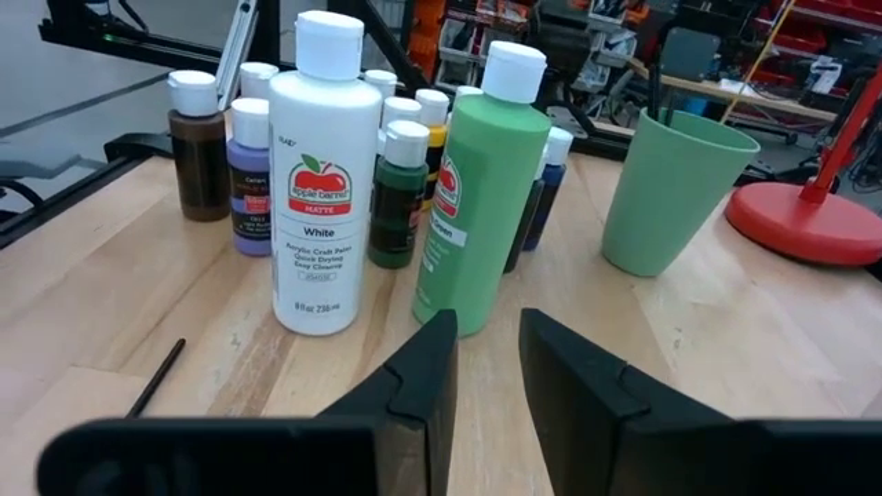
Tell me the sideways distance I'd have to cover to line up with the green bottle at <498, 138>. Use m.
0.014m right
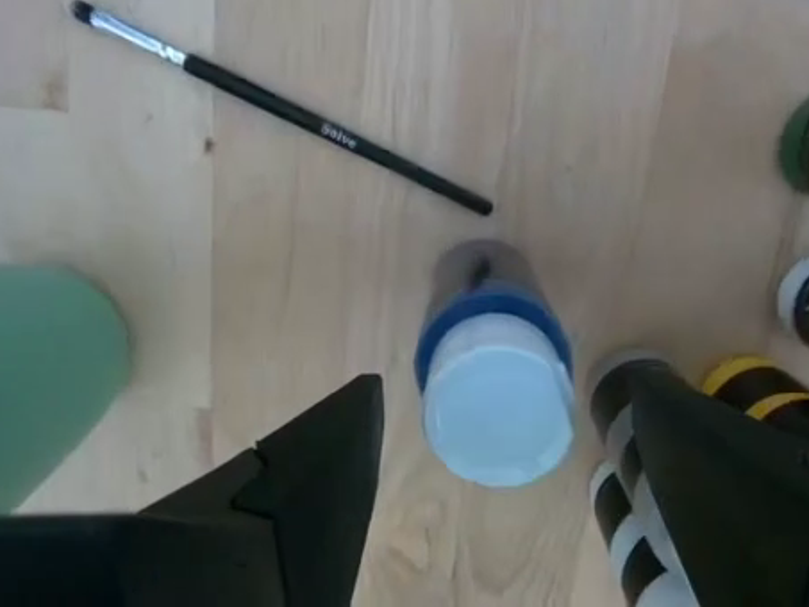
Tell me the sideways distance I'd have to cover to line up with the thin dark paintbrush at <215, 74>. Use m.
0.082m left
